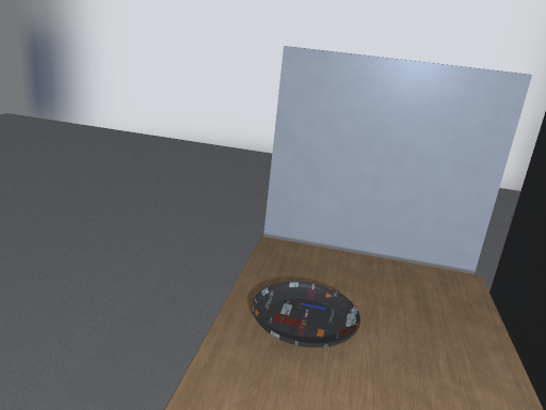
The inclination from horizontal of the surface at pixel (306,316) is 0 deg.
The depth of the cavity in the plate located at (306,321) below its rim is 1.1 in.
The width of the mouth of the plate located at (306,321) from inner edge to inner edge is 9.4 in.
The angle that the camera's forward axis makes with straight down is 69 deg.
